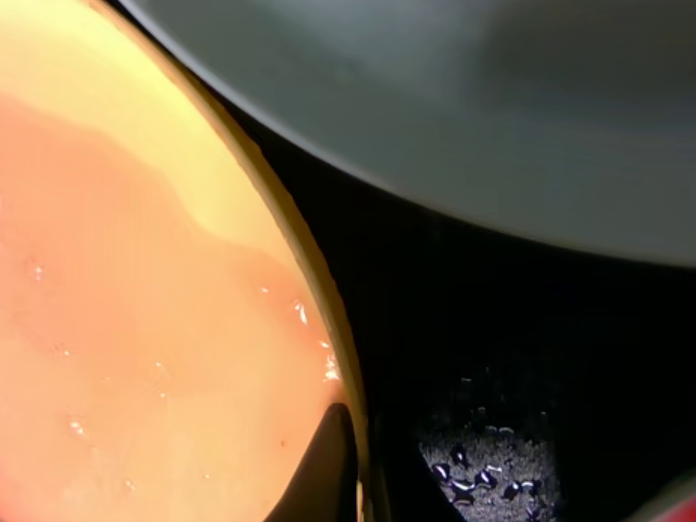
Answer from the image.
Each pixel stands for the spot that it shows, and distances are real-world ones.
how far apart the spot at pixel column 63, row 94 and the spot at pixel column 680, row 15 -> My estimate is 10.4 centimetres.
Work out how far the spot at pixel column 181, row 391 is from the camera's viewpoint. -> Somewhere near 10.9 centimetres.
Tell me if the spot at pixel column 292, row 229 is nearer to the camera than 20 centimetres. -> Yes.
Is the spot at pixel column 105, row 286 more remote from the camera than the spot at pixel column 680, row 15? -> Yes.
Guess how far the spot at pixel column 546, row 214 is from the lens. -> It's 7.1 centimetres away.
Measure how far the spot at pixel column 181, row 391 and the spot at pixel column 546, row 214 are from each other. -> Best guess: 8.5 centimetres.
